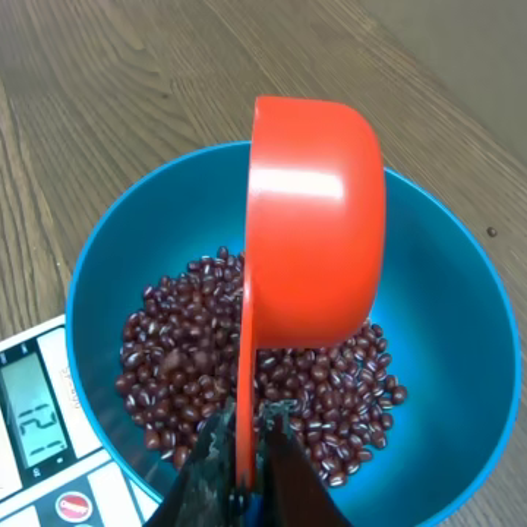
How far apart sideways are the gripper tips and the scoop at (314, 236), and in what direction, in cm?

1.1 cm right.

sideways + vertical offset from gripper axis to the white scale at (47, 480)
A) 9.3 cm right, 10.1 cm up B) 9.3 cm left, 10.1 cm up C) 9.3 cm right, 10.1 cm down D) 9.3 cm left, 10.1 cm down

D) 9.3 cm left, 10.1 cm down

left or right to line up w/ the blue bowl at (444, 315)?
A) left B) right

B) right

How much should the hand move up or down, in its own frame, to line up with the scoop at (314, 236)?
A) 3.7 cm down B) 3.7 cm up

B) 3.7 cm up

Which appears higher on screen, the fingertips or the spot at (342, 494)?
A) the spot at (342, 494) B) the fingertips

B) the fingertips

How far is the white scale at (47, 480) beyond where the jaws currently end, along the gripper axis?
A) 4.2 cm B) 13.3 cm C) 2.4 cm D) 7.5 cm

D) 7.5 cm

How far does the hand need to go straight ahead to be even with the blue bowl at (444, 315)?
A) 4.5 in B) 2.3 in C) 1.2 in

A) 4.5 in

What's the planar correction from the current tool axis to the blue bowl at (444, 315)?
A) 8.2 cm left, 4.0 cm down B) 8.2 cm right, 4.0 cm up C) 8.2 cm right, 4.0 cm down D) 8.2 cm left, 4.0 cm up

C) 8.2 cm right, 4.0 cm down

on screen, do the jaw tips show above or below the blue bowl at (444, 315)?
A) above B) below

B) below

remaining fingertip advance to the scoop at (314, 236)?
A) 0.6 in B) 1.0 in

A) 0.6 in

